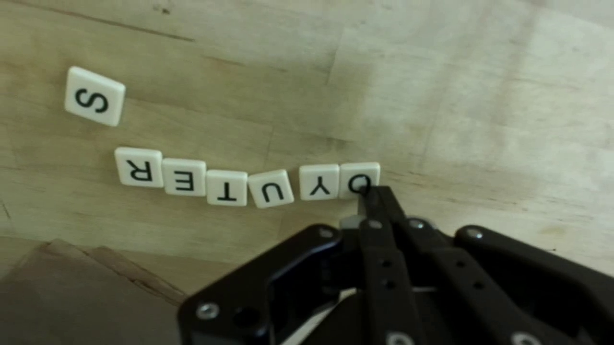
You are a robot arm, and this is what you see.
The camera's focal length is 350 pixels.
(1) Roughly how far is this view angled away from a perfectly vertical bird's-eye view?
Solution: 37 deg.
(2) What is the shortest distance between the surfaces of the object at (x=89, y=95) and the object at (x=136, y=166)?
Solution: 0.5 in.
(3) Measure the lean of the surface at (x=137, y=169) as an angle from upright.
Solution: 87 deg.
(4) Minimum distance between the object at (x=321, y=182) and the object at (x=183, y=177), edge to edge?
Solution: 1.7 in.
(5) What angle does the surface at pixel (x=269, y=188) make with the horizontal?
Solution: 4 deg.
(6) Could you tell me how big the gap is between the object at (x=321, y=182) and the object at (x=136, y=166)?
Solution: 2.4 in.
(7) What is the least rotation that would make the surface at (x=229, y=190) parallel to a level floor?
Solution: 1 deg.
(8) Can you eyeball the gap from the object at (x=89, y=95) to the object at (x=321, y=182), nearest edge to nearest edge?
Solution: 3.0 in.
